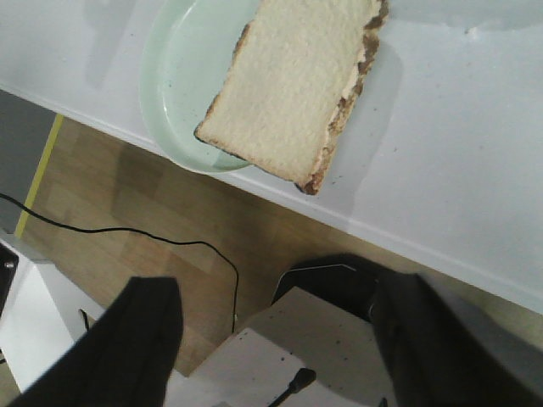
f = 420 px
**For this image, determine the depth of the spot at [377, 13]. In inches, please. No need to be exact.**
10

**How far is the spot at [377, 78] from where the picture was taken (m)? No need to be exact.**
0.28

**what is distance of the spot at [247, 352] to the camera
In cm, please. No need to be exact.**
67

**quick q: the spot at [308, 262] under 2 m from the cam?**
Yes.

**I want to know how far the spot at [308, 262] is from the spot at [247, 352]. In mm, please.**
468

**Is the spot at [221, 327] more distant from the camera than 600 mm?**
Yes.

